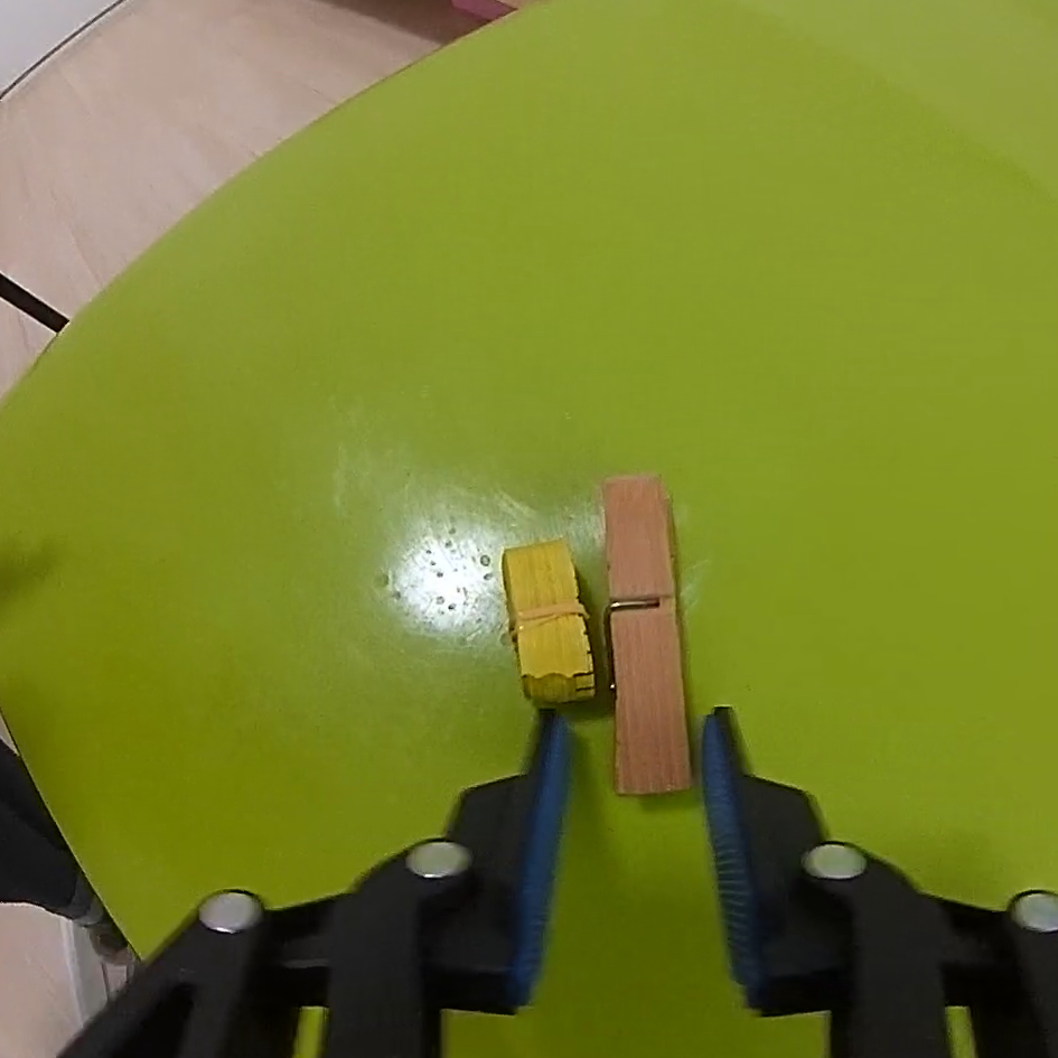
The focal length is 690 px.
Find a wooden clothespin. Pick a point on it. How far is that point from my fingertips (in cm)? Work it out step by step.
Where the fingertips would meet: at (634, 752), depth: about 12.9 cm
Wooden clothespin: at (644, 621), depth: about 12.1 cm
Forward = object depth - fingertip depth = 12.1 - 12.9 = -0.8 cm
Right of the fingertips: about 0.2 cm
Down from the fingertips: about -2.6 cm
Straight-line distance = sqrt(forward^2 + right^2 + down^2) = sqrt((-0.8)^2 + 0.2^2 + (-2.6)^2) = 2.7 cm
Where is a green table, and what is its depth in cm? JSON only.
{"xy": [854, 230], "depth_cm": 17.0}
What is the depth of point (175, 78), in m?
0.793
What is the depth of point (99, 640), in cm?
13.1
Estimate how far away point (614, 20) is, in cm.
20.5
